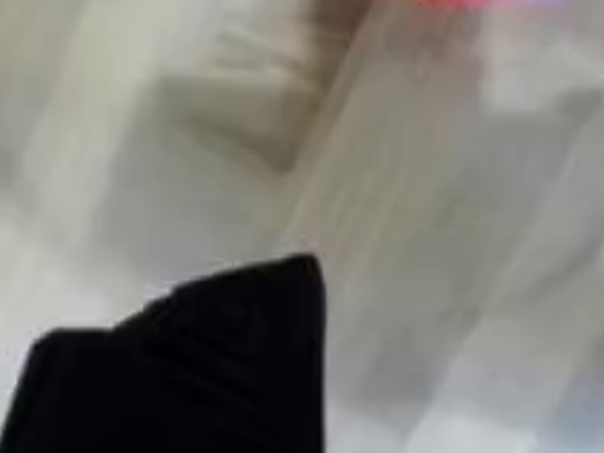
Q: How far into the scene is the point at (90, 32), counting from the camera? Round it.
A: Roughly 38 cm.
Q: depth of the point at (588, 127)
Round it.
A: Roughly 39 cm.
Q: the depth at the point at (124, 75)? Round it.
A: Roughly 38 cm.
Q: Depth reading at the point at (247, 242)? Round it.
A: Roughly 40 cm.
